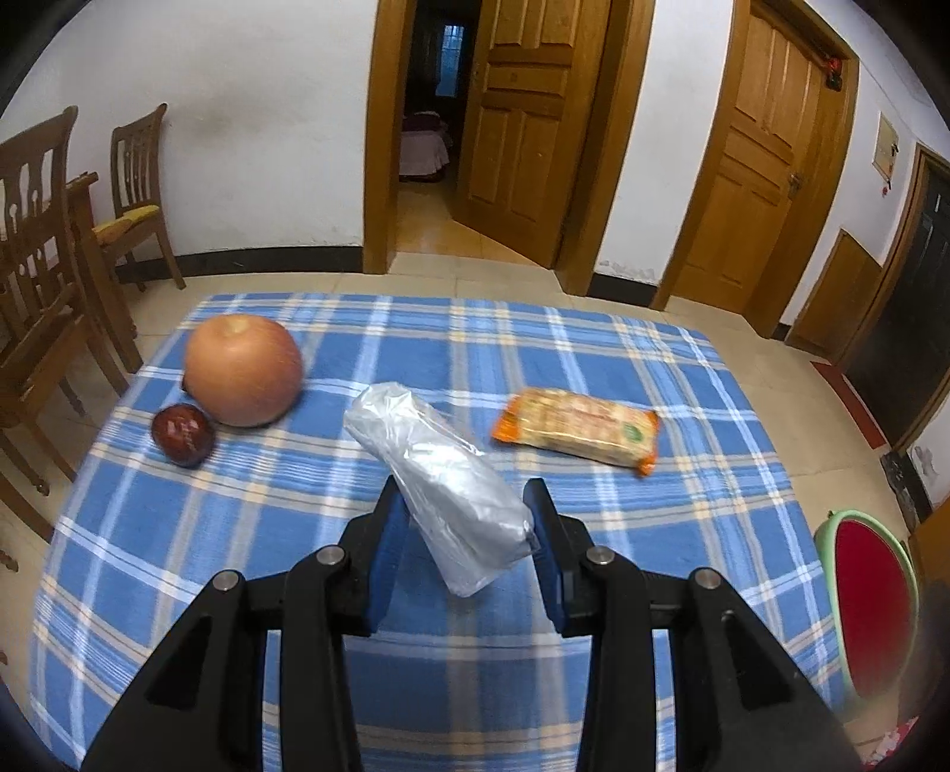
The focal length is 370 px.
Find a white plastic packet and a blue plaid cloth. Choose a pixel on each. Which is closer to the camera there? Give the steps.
White plastic packet: at (476, 526), depth: about 9.8 cm
Blue plaid cloth: at (473, 682), depth: about 12.0 cm
Comparison: 9.8 < 12.0
Closer: white plastic packet
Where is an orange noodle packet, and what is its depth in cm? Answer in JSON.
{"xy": [556, 419], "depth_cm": 20.9}
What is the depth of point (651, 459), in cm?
20.0
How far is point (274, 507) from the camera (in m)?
0.166
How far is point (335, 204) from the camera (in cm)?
124.7
